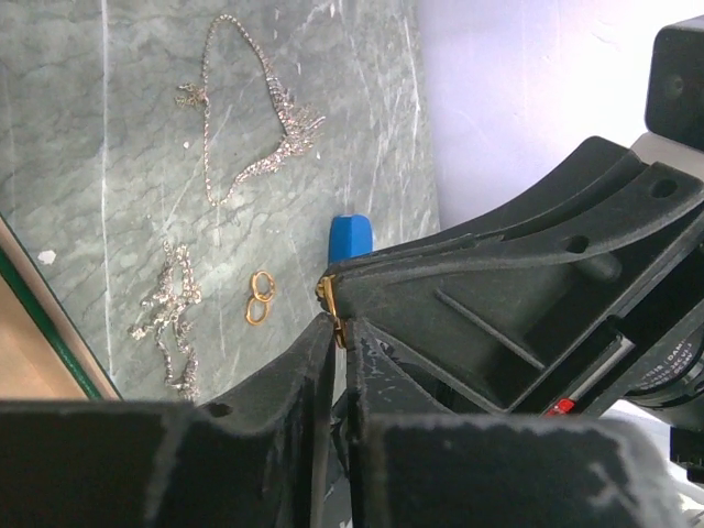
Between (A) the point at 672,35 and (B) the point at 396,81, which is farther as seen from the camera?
(B) the point at 396,81

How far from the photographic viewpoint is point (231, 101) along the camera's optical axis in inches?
11.76

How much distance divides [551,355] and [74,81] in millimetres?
231

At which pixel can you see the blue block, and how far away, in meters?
[349,235], 0.403 meters

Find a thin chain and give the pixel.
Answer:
[249, 123]

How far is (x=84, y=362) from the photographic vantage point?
0.164 meters

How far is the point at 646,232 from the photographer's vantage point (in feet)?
0.474

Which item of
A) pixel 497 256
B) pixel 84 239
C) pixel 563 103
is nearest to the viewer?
pixel 497 256

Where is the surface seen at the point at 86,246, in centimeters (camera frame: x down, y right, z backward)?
(-0.8, -12.4, -22.3)

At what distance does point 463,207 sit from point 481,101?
5.89 inches

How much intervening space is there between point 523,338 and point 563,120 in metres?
0.500

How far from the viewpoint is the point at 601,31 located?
0.519 metres

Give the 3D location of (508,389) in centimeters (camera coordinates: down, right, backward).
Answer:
(4.4, 5.5, -16.5)

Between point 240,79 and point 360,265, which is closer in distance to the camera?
point 360,265

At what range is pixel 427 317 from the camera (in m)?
0.156

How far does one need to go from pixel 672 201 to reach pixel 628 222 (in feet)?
0.047

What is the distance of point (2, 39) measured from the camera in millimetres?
189

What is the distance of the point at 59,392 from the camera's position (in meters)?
0.171

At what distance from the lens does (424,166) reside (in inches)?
23.19
